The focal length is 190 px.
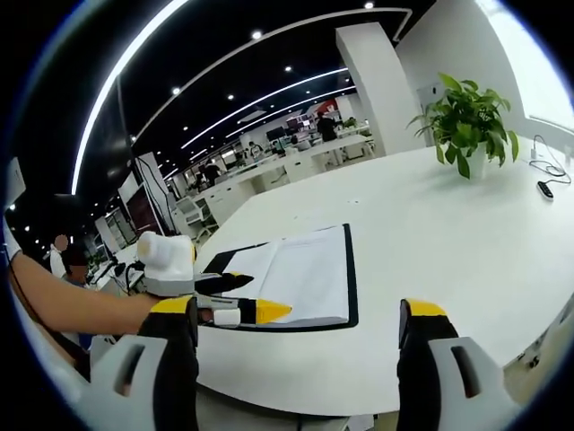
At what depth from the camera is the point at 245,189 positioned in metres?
2.909

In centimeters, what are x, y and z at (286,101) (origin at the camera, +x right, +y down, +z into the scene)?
(-26.4, -396.1, 545.0)

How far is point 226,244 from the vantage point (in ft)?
2.378

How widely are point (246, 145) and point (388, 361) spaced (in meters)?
6.429

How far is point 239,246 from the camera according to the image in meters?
0.658

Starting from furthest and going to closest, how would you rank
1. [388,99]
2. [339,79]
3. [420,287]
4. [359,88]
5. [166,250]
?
1. [339,79]
2. [359,88]
3. [388,99]
4. [420,287]
5. [166,250]

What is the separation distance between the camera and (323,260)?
1.321 ft

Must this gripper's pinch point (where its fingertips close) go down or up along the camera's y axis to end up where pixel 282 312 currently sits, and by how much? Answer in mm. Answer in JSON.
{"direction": "down", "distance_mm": 54}

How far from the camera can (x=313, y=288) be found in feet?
1.107

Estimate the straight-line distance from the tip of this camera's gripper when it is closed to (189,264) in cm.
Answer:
14.5

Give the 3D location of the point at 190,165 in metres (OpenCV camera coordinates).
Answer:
(-3.436, -1.815, 5.417)

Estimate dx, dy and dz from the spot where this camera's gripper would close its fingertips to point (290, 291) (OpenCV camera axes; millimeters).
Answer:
(-12, 77, 228)

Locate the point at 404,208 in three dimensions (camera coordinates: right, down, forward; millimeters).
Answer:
(311, -33, 469)

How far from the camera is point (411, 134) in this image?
222.4 cm

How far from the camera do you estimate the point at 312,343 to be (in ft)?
0.804

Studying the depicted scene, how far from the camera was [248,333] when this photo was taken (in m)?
0.300

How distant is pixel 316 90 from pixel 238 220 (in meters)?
6.155

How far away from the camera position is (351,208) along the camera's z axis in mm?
599

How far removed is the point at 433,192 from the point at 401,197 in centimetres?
11.4

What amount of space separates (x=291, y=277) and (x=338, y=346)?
18.8 centimetres

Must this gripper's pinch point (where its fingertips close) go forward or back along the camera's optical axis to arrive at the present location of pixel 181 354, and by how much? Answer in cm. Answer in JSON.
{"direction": "back", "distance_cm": 4.9}

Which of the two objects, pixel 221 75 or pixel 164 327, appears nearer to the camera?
pixel 164 327

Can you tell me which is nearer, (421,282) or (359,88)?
(421,282)

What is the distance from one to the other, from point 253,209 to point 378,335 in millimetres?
909

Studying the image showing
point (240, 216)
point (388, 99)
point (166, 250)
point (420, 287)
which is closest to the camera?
point (166, 250)

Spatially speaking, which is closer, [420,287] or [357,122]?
[420,287]

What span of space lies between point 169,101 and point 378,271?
376.7cm
